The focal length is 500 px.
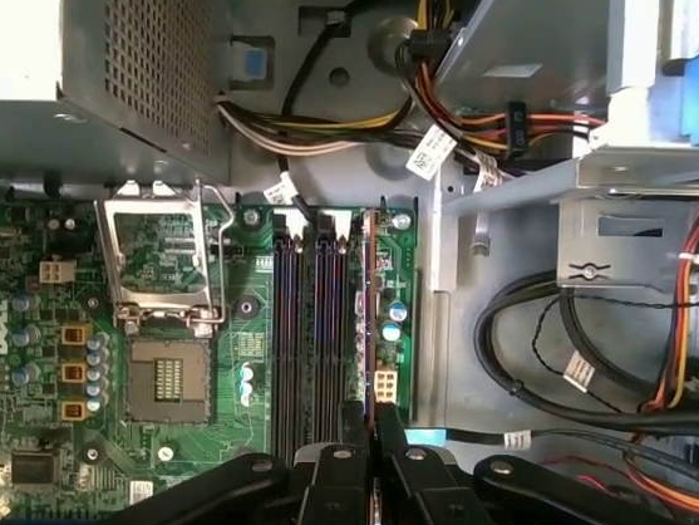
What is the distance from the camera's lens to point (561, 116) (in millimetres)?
223

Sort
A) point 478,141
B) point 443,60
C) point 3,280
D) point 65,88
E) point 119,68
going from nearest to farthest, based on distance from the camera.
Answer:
point 65,88, point 119,68, point 443,60, point 478,141, point 3,280

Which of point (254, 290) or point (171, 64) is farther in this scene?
point (254, 290)

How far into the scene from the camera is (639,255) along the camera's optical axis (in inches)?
7.87

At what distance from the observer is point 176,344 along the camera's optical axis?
0.237m

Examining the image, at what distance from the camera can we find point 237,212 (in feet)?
0.781

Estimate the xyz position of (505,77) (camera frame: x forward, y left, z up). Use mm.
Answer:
(189, -59, 70)

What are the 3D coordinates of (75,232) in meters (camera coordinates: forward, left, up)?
(0.234, 0.132, 0.014)

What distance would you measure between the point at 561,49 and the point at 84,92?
14.2cm

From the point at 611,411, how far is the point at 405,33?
217 millimetres

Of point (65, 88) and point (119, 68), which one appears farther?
point (119, 68)

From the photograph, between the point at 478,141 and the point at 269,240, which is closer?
the point at 478,141

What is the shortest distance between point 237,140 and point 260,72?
0.035 metres

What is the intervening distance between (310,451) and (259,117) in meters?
0.155

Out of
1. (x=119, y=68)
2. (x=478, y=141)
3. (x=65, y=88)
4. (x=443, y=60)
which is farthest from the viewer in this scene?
(x=478, y=141)

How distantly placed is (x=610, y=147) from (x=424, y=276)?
0.157m

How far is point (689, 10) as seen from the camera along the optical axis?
9.1 centimetres

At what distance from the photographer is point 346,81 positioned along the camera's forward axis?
0.810 ft

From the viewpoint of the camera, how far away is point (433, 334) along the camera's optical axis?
10.05 inches

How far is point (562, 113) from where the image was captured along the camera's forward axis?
0.747 ft

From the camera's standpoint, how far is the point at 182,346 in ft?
0.777

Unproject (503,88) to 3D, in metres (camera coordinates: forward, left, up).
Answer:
(0.202, -0.062, 0.070)

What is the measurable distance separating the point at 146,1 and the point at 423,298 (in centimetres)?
17.5
